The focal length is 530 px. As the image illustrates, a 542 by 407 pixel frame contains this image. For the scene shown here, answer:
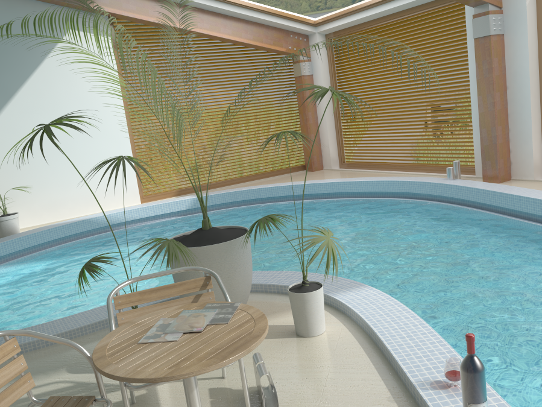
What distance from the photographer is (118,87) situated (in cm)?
1034

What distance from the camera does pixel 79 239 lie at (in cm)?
939

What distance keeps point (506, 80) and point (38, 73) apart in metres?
7.89

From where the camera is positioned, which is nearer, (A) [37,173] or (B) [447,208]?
(B) [447,208]

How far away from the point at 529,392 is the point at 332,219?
17.5ft

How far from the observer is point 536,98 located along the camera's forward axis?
7.78 m

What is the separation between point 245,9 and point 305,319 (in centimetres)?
864

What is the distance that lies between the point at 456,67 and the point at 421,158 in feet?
24.6

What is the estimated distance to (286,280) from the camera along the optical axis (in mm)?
4677

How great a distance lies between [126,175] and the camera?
10572 millimetres

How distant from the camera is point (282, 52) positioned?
1186cm

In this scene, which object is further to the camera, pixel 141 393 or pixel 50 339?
pixel 141 393

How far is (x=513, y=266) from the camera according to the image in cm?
523

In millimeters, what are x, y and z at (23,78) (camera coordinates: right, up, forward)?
(-4375, 2209, 9515)

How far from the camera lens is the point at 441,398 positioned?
2.59m

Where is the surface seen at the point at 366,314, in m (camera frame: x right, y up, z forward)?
(0.67, -0.77, 3.71)

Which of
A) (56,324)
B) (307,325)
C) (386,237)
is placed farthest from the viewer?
(386,237)

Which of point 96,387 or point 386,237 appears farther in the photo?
point 386,237

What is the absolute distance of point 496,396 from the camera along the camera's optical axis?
8.36 feet

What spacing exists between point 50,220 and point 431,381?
8726 mm

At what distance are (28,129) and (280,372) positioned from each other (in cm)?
811

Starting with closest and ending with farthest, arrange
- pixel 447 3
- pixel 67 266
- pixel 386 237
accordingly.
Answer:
pixel 386 237
pixel 67 266
pixel 447 3

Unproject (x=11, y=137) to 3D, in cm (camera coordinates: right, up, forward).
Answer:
(-458, 117, 950)
